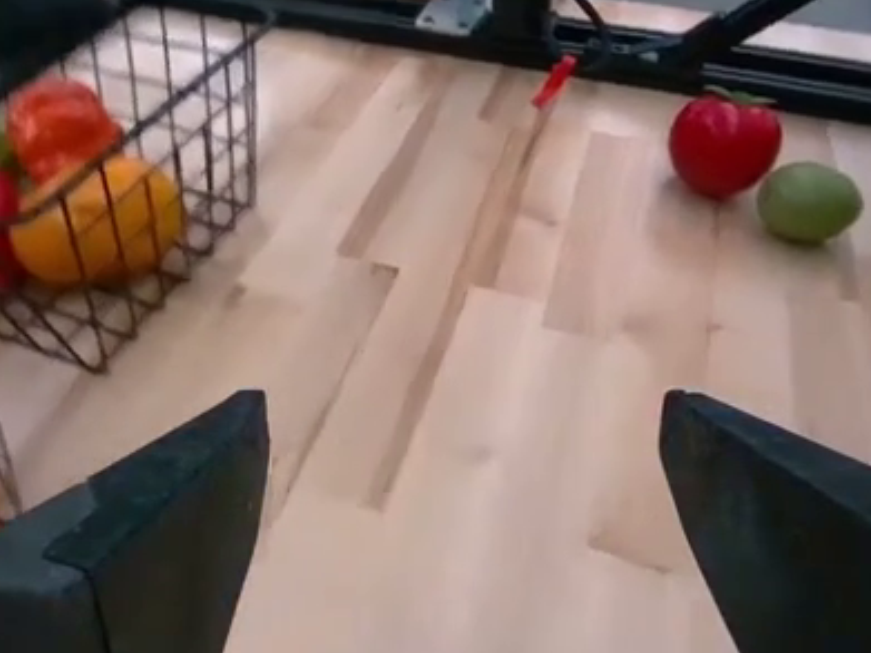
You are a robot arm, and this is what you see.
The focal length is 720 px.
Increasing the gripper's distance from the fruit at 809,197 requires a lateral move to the left.
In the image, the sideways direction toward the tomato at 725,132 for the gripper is right.
